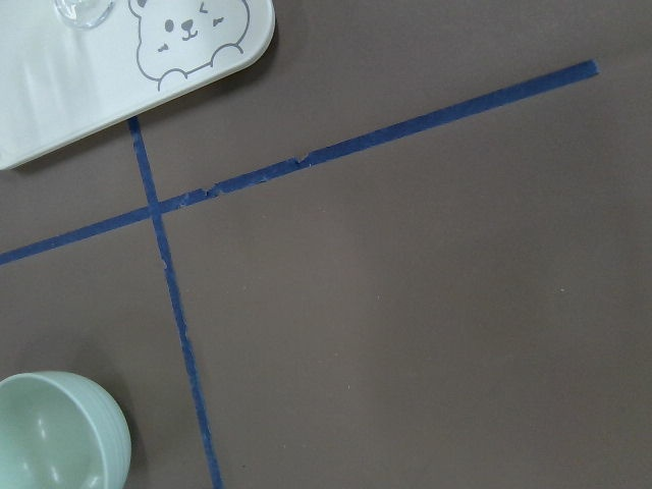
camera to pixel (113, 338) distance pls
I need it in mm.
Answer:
Approximately 403 millimeters
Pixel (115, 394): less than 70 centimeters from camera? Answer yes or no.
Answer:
Yes
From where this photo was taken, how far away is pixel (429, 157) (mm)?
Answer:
Approximately 310 millimeters
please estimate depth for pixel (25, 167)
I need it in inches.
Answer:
Approximately 17 inches
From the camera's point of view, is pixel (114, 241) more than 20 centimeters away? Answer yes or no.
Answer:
Yes
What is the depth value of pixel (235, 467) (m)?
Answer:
Approximately 0.37 meters
